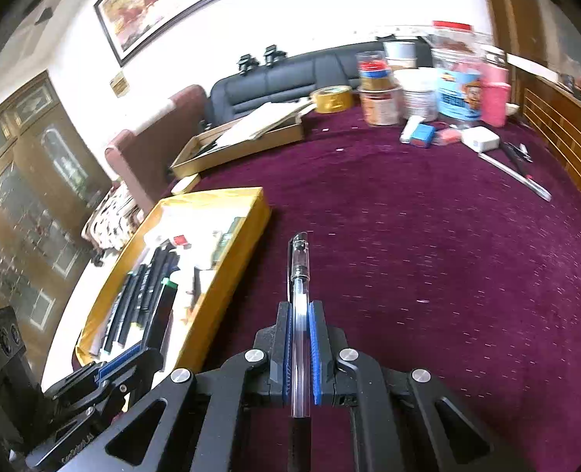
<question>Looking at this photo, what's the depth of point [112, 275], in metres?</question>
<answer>0.307 metres.</answer>
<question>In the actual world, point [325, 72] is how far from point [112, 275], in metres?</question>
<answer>1.486 metres.</answer>
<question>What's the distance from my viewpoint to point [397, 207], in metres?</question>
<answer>0.278 metres.</answer>
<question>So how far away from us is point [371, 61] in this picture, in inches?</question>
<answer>13.7 inches.</answer>
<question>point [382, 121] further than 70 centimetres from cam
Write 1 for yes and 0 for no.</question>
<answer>0</answer>
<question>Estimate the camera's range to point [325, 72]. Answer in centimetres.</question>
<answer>121.1 centimetres.</answer>
